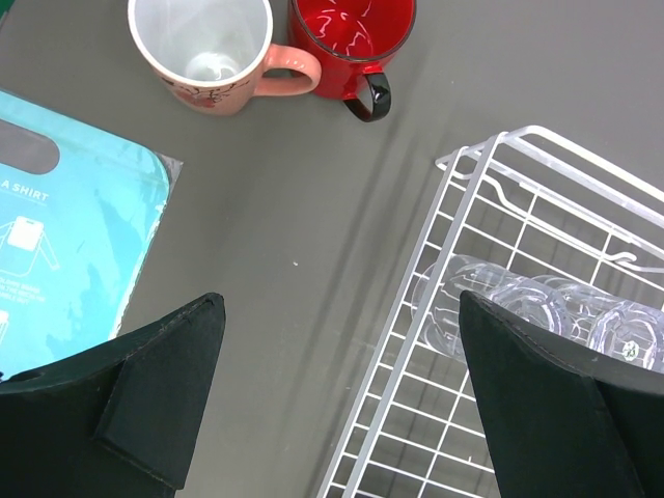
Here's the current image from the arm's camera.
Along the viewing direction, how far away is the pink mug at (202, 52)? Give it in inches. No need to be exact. 13 inches, roughly.
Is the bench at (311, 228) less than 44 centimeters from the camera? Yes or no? yes
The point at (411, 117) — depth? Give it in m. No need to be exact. The point at (411, 117) sits about 0.37 meters away.
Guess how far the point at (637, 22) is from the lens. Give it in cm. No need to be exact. About 42 centimeters.
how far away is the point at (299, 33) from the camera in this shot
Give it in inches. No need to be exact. 11 inches.
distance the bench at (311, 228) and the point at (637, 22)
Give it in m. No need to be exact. Around 0.41 meters, point to point.
